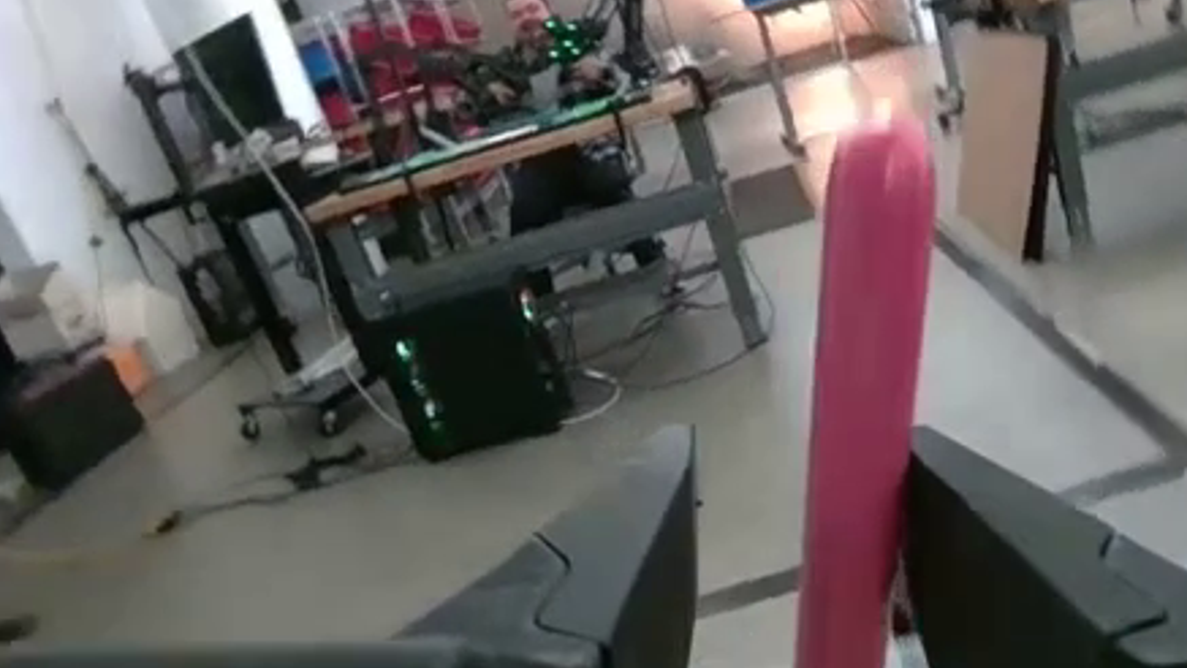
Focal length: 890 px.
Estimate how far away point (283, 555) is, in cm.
250.2
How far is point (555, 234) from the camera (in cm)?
275.3
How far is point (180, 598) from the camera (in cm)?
243.9
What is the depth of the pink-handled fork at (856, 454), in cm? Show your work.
Physical size ≈ 1.0 cm
Edge pixels: (807, 452), (907, 458)
Size in the image = √((907 - 807)² + (458 - 452)²) = 100 px
Depth = focal length · physical size / size in the image = 890 · 1.0 / 100 = 8.9 cm
